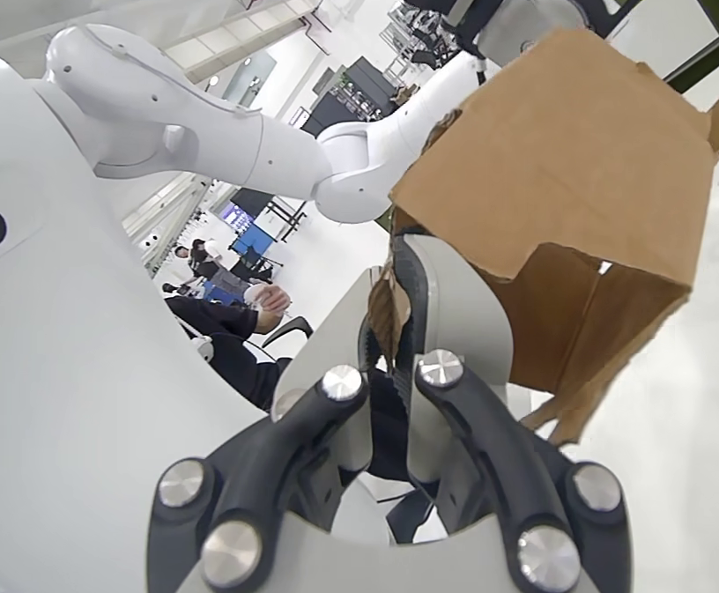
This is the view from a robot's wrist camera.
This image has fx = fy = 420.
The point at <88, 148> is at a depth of 39.0 cm.
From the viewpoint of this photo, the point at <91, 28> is 38.0 cm away.
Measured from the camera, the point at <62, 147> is 30.0 cm away.
